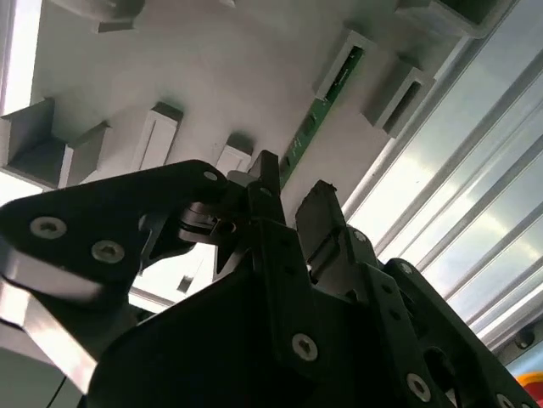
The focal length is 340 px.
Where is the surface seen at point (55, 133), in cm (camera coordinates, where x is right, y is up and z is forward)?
(-13.7, 4.3, 21.1)

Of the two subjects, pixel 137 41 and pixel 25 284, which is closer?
pixel 25 284

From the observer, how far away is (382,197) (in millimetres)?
237

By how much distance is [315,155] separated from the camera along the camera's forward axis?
0.213 meters

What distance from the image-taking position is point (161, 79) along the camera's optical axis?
192mm

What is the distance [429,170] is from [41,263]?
22.3cm

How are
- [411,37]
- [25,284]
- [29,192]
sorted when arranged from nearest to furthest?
1. [25,284]
2. [411,37]
3. [29,192]

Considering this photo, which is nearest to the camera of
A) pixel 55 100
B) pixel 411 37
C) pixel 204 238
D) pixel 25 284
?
pixel 25 284

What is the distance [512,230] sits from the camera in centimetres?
24.6

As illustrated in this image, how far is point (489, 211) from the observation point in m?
0.238

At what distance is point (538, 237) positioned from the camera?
9.79 inches

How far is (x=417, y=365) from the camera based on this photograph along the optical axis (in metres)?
0.073

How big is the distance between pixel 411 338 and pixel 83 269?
75mm

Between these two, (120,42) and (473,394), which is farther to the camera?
(120,42)

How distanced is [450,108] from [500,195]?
0.078 m

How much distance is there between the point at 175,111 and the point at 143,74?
0.026m

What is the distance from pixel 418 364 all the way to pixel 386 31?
6.55 inches

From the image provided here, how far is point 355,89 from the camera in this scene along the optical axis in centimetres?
19.3

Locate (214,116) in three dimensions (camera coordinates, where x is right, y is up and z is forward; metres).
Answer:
(-0.034, 0.051, 0.202)

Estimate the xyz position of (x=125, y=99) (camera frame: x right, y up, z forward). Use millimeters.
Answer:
(-86, 60, 198)

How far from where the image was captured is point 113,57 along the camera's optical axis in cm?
18.6

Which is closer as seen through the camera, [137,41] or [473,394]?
[473,394]

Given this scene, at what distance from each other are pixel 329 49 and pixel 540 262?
0.235m
